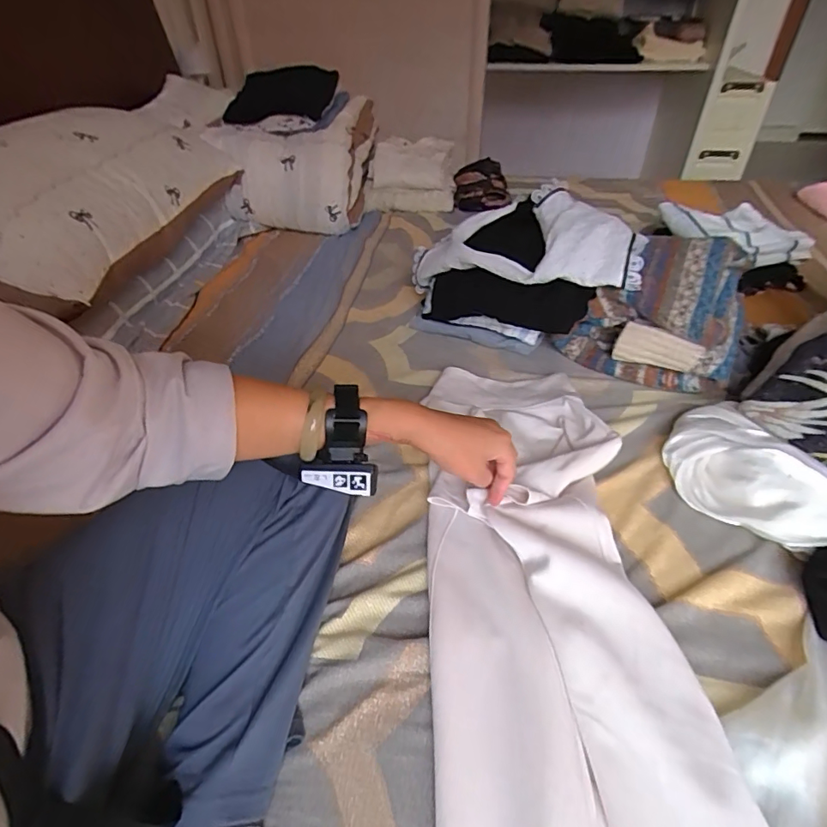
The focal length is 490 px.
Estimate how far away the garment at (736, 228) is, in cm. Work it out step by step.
Opposite edges: (665, 201), (807, 258)
Physical size ≈ 31.6 cm
Apparent size = √((807 − 665)² + (258 − 201)²) = 153 px
Distance = focal length × physical size ÷ apparent size = 490 × 31.6 ÷ 153 = 101.2 cm
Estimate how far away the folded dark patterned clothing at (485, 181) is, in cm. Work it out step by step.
Opposite edges: (453, 195), (510, 195)
Physical size ≈ 16.0 cm
Apparent size = 510 − 453 = 57 px
Distance = focal length × physical size ÷ apparent size = 490 × 16.0 ÷ 57 = 137.5 cm
